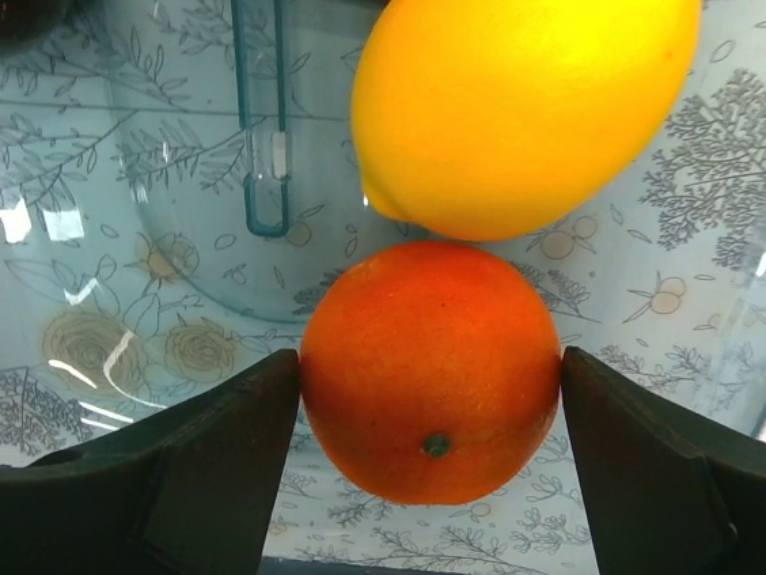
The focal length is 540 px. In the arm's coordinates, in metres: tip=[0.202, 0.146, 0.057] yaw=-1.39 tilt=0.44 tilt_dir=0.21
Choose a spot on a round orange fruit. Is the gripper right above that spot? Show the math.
Round orange fruit: at (432, 348)
Going straight down, the gripper lands at: (430, 362)
Error right in the picture ≈ 0.002 m
Error up in the picture ≈ 0.016 m
Picture right, in the arm's axes = (cos(yaw), sin(yaw)) = (cos(-1.39), sin(-1.39)) = (0.180, -0.984)
Picture up, in the arm's axes = (-sin(yaw), cos(yaw)) = (0.984, 0.180)
Move = error right × picture right + error up × picture up = 0.002 × (0.180, -0.984) + 0.016 × (0.984, 0.180) = (0.016, 0.001) m
Goal = tip + move = (0.202, 0.146) + (0.016, 0.001) = (0.218, 0.147) m
Distance to move = √(0.016² + 0.001²) = 0.016 m
Lined up (within 0.02 m)? 0.016 < 0.02, so yes
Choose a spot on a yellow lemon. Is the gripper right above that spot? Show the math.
Yellow lemon: at (518, 80)
Going straight down, the gripper lands at: (430, 362)
Error right in the picture ≈ 0.018 m
Error up in the picture ≈ 0.074 m
Picture right, in the arm's axes = (cos(yaw), sin(yaw)) = (cos(-1.39), sin(-1.39)) = (0.180, -0.984)
Picture up, in the arm's axes = (-sin(yaw), cos(yaw)) = (0.984, 0.180)
Move = error right × picture right + error up × picture up = 0.018 × (0.180, -0.984) + 0.074 × (0.984, 0.180) = (0.076, -0.004) m
Goal = tip + move = (0.202, 0.146) + (0.076, -0.004) = (0.278, 0.142) m
Distance to move = √(0.076² + (-0.004)²) = 0.076 m
Lined up (within 0.02 m)? 0.076 ≥ 0.02, so no
